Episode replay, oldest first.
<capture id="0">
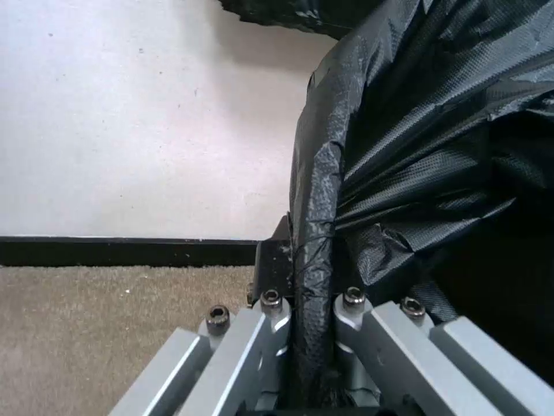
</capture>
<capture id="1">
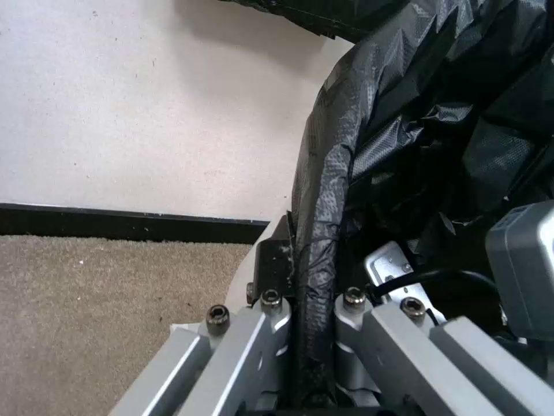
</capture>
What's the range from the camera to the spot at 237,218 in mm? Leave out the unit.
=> 646
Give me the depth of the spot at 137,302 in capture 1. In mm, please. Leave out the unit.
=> 520
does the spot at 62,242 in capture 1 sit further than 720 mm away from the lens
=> No
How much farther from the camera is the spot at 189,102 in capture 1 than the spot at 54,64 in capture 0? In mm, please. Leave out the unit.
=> 99
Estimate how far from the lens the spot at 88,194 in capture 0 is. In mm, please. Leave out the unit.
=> 490
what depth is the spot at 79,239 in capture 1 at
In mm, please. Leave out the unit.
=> 555
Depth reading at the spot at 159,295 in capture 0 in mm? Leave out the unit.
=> 552
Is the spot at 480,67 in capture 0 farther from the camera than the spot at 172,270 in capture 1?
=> No
